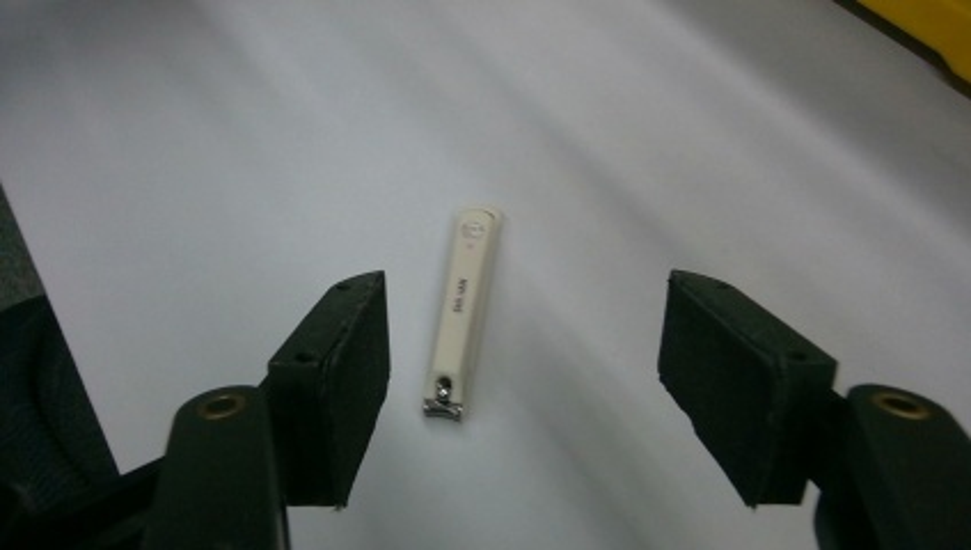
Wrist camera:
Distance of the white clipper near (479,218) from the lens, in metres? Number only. 0.17
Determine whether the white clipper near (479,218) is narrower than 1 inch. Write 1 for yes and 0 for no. 1
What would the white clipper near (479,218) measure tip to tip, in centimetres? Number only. 7
